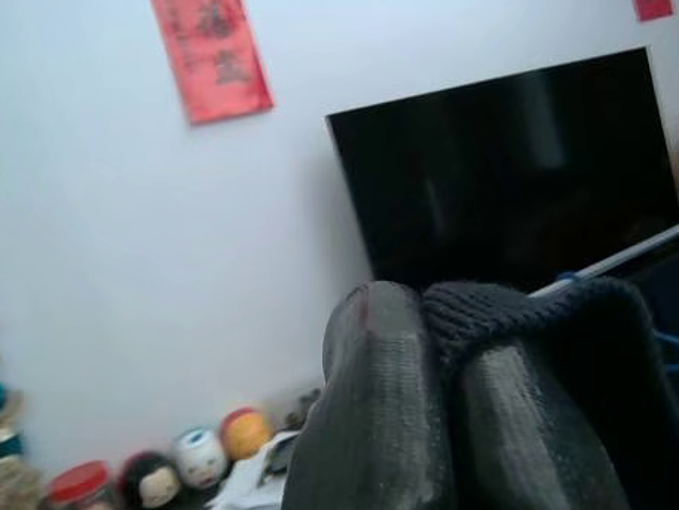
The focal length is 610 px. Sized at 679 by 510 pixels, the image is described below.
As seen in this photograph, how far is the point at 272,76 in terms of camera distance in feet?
4.30

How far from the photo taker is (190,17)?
1.25 m

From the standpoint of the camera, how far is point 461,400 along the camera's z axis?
0.208ft

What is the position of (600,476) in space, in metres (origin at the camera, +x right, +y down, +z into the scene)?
(0.027, 0.022, 0.058)

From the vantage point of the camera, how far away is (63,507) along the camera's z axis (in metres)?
1.01

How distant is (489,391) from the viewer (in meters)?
0.06

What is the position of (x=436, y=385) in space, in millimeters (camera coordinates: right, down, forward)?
(10, 14, 63)

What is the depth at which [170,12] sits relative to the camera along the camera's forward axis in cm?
123.9

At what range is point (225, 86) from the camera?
1281mm

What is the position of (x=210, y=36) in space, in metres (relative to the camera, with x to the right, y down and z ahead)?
(-0.265, -0.451, 1.269)

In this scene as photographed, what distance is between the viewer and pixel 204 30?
1.26 m

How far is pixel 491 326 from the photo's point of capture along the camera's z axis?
0.07 metres

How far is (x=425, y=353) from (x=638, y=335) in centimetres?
3.7
